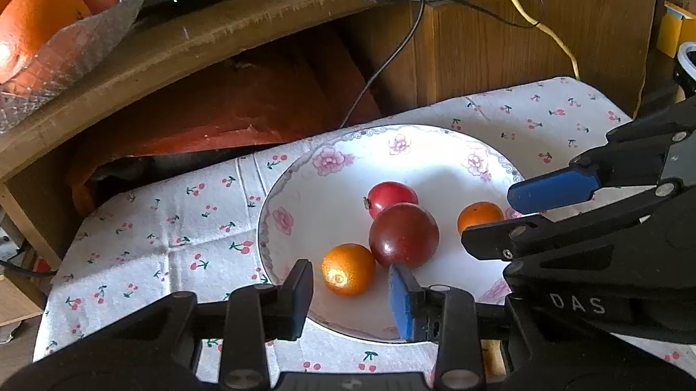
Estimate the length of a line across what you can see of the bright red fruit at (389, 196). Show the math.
True span ≈ 3.4 cm
Endpoints: (365, 204), (412, 189)
Apparent span = sqrt((412 - 365)^2 + (204 - 189)^2) = 49 px
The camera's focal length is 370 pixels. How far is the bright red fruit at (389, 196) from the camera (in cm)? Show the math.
Depth = focal length * true span / apparent span = 370 * 3.4 / 49 = 25.7 cm
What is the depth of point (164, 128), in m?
0.32
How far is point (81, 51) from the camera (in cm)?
17.8
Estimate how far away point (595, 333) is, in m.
0.07
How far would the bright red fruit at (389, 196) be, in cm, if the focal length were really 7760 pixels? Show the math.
Depth = focal length * true span / apparent span = 7760 * 3.4 / 49 = 538.4 cm
